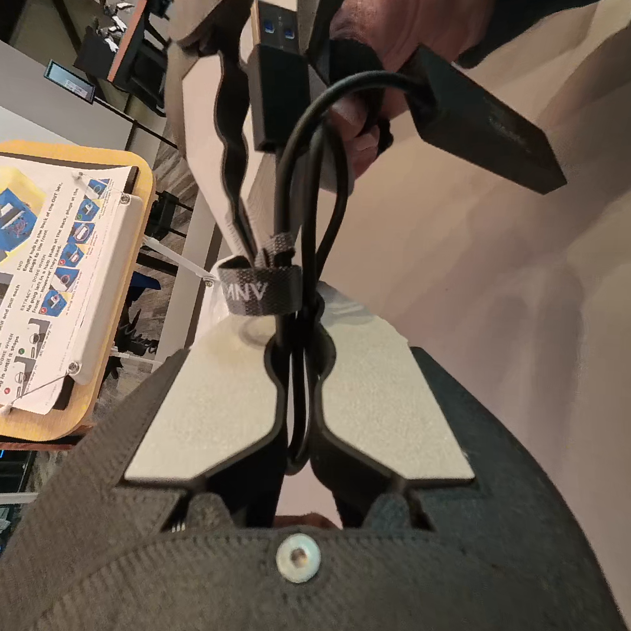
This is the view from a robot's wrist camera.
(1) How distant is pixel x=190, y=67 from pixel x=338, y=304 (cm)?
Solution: 12.0 centimetres.
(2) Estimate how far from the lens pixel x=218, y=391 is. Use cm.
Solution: 8.0 centimetres.
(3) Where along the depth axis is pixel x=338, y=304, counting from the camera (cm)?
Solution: 11.3 centimetres.
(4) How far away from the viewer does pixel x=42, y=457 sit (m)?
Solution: 4.738 metres.
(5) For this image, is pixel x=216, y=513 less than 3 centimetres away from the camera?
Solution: No.
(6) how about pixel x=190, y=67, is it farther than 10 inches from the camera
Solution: No.
